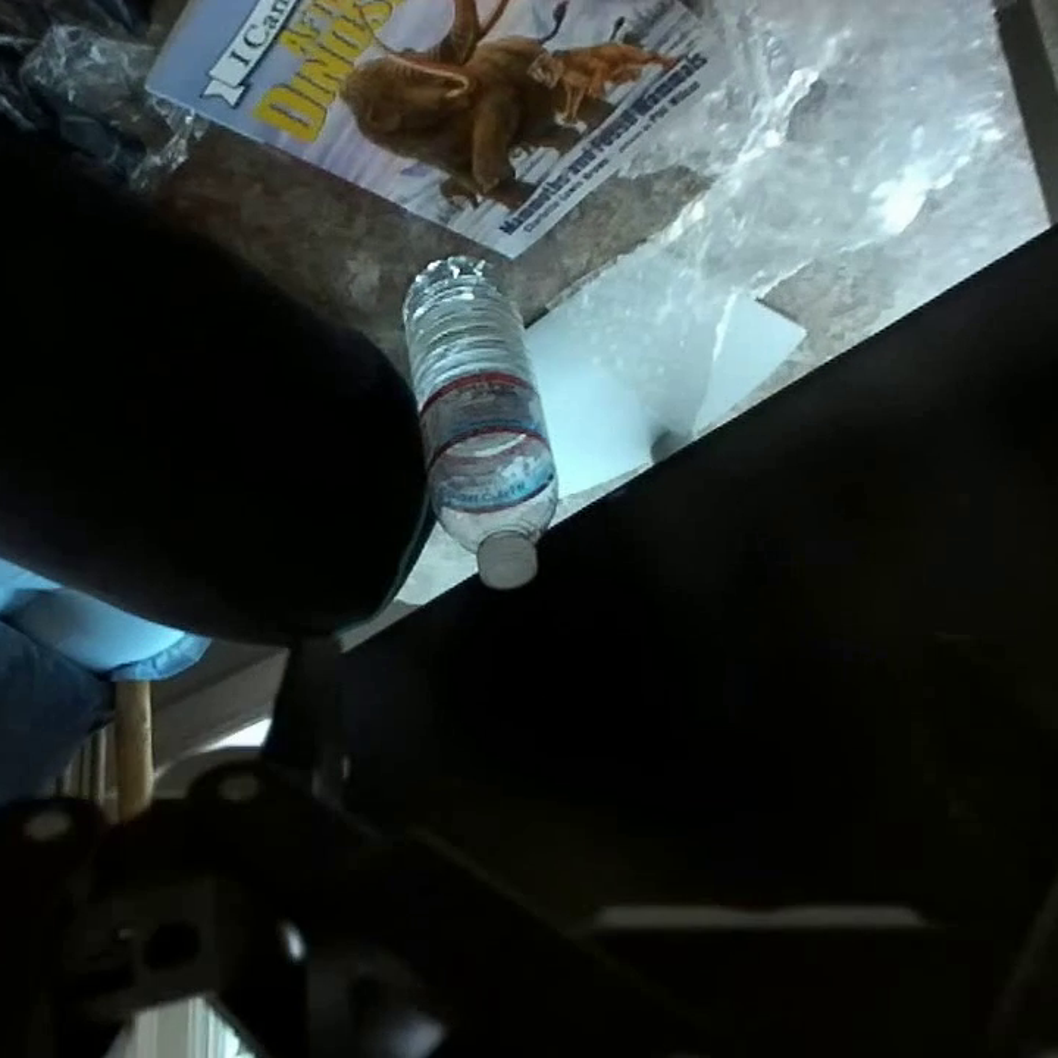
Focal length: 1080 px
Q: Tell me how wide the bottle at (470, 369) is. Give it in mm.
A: Approximately 61 mm.
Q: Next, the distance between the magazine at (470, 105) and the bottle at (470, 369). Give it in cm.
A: Roughly 12.6 cm.
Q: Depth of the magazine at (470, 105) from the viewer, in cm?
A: 50.3 cm from the camera.
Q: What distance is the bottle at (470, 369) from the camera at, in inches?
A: 21.7 in from the camera.
